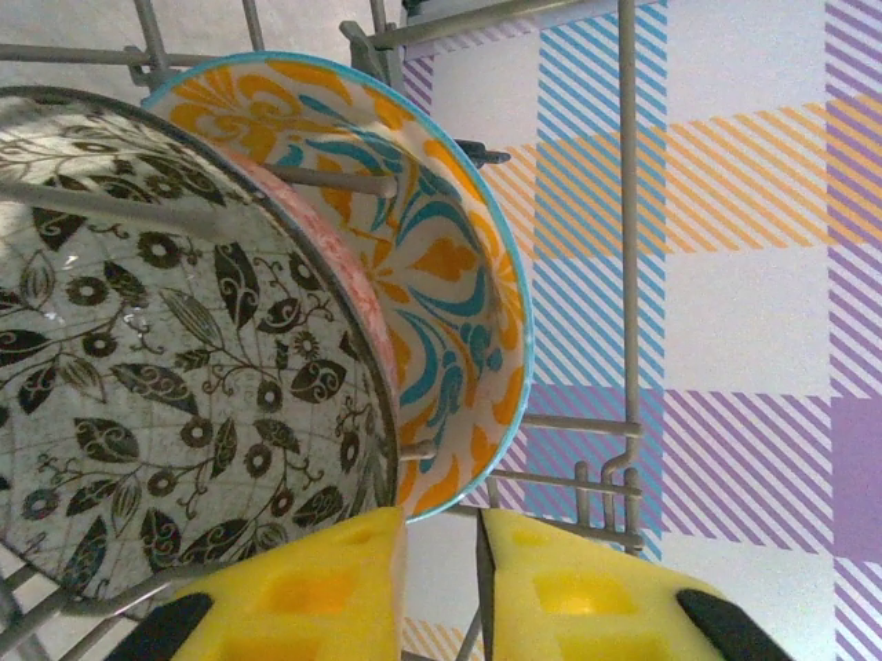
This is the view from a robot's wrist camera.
Q1. Lateral alignment with the dish rack @ x=375, y=51: which direction should the gripper move?
A1. left

Q2. Is the distance from the gripper's pointing line to the patterned bowl @ x=436, y=248 at most 46 mm? (Y/N)
A2. Y

Q3. In the picture, does the path from the dish rack @ x=375, y=51 to the patterned bowl @ x=436, y=248 go down or up?
A3. down

